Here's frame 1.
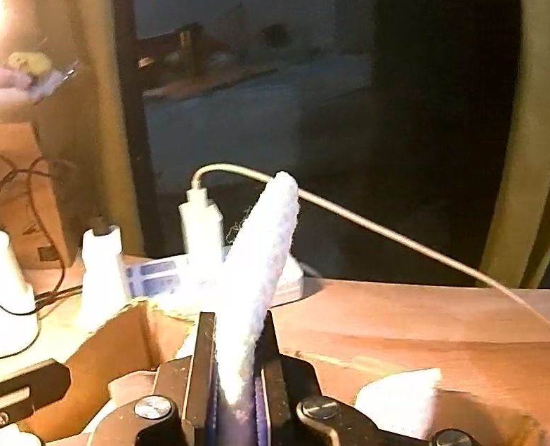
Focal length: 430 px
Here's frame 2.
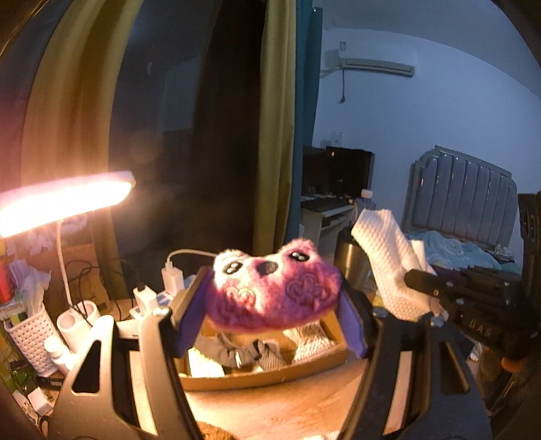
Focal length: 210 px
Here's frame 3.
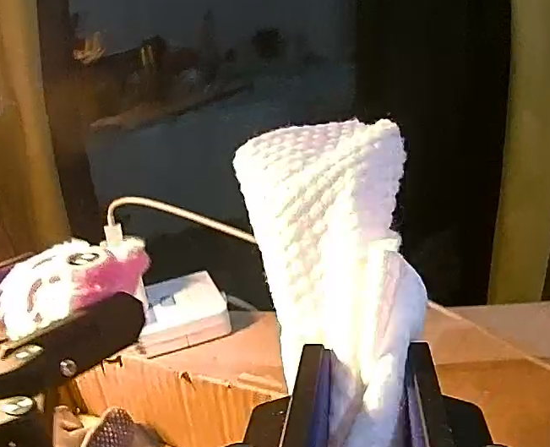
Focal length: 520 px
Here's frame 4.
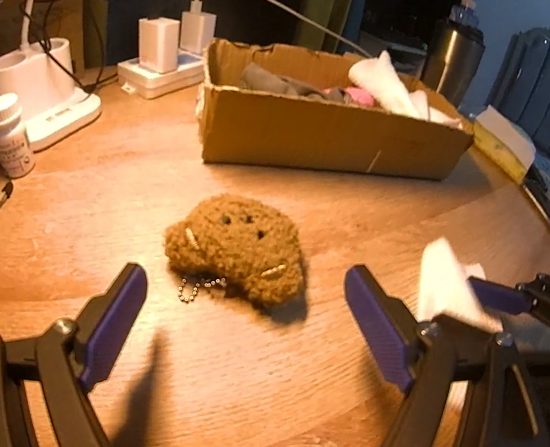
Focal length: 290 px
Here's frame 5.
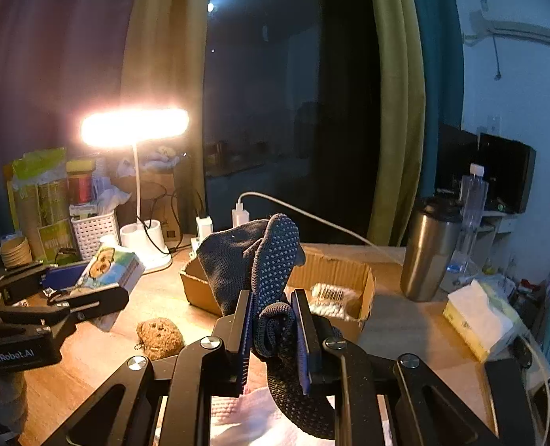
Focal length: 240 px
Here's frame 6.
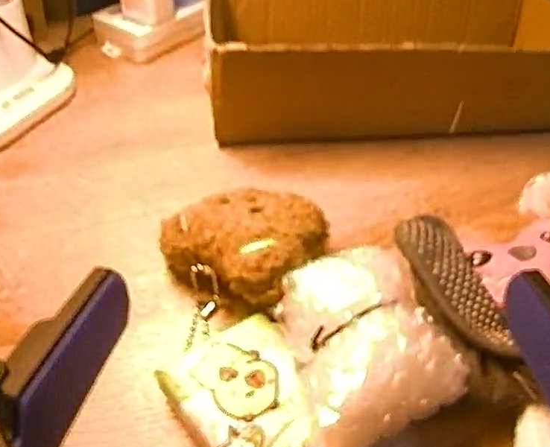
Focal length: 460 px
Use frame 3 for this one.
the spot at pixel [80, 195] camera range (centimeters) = 72.0
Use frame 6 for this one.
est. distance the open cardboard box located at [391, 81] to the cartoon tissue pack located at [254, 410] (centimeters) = 17.7
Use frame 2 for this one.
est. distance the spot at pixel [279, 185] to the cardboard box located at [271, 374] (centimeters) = 86.4
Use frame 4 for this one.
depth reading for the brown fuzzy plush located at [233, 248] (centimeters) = 14.1
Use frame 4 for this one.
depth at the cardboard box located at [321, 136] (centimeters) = 21.0
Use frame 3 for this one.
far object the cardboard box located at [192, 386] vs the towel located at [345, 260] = cardboard box
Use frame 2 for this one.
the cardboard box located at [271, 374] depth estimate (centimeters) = 20.8
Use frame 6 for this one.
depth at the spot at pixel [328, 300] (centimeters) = 14.0
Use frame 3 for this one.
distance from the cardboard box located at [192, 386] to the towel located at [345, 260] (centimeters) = 18.9
